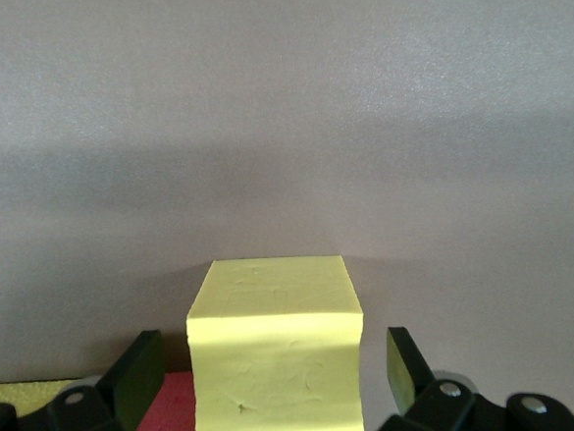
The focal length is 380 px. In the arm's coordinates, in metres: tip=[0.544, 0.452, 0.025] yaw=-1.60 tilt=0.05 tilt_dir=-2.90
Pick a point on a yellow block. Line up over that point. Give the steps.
Yellow block: at (26, 396)
Where the gripper would land: (275, 335)
Gap right in the image ≈ -0.127 m
Gap up in the image ≈ -0.043 m
Image right, in the arm's axes = (cos(yaw), sin(yaw)) = (cos(-1.60), sin(-1.60)) = (-0.029, -1.000)
Image up, in the arm's axes = (-sin(yaw), cos(yaw)) = (1.000, -0.029)
Move = gap right * image right + gap up * image up = -0.127 * (-0.029, -1.000) + (-0.043) * (1.000, -0.029) = (-0.039, 0.128) m
New position = tip + move = (0.544, 0.452) + (-0.039, 0.128) = (0.505, 0.580) m
Distance to move = sqrt((-0.039)^2 + 0.128^2) = 0.134 m
Lined up already (within 0.02 m)? 0.134 >= 0.02, so no
